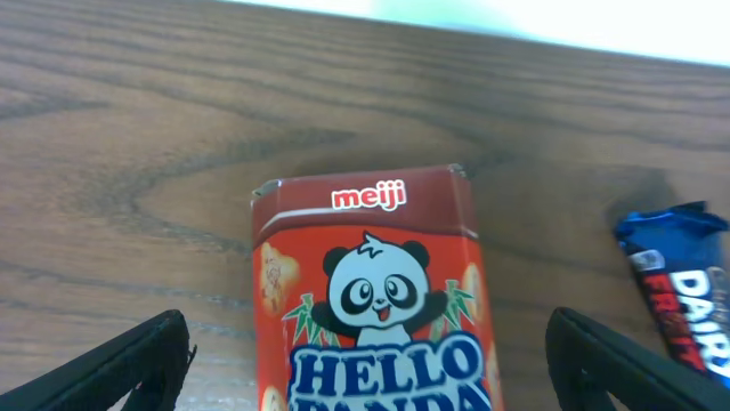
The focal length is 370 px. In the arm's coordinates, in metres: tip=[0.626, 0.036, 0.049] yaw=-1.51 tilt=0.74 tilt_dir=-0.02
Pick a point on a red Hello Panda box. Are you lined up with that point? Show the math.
Red Hello Panda box: at (371, 298)
Where the gripper would land if it went straight down: (357, 337)
Gap right in the picture ≈ 0.004 m
Gap up in the picture ≈ 0.011 m
Picture right, in the arm's axes = (cos(yaw), sin(yaw)) = (cos(-1.51), sin(-1.51)) = (0.061, -0.998)
Picture up, in the arm's axes = (-sin(yaw), cos(yaw)) = (0.998, 0.061)
Move = gap right × picture right + gap up × picture up = 0.004 × (0.061, -0.998) + 0.011 × (0.998, 0.061) = (0.011, -0.003) m
New position = tip + move = (0.626, 0.036) + (0.011, -0.003) = (0.637, 0.033) m
Distance to move = √(0.011² + (-0.003)²) = 0.011 m
Lined up (within 0.02 m)? 0.011 < 0.02, so yes
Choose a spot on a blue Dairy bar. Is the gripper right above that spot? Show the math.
Blue Dairy bar: at (679, 284)
Where the gripper would land if it went straight down: (357, 337)
Gap right in the picture ≈ 0.122 m
Gap up in the picture ≈ 0.018 m
Picture right, in the arm's axes = (cos(yaw), sin(yaw)) = (cos(-1.51), sin(-1.51)) = (0.061, -0.998)
Picture up, in the arm's axes = (-sin(yaw), cos(yaw)) = (0.998, 0.061)
Move = gap right × picture right + gap up × picture up = 0.122 × (0.061, -0.998) + 0.018 × (0.998, 0.061) = (0.025, -0.121) m
New position = tip + move = (0.626, 0.036) + (0.025, -0.121) = (0.651, -0.085) m
Distance to move = √(0.025² + (-0.121)²) = 0.124 m
Lined up (within 0.02 m)? 0.124 ≥ 0.02, so no
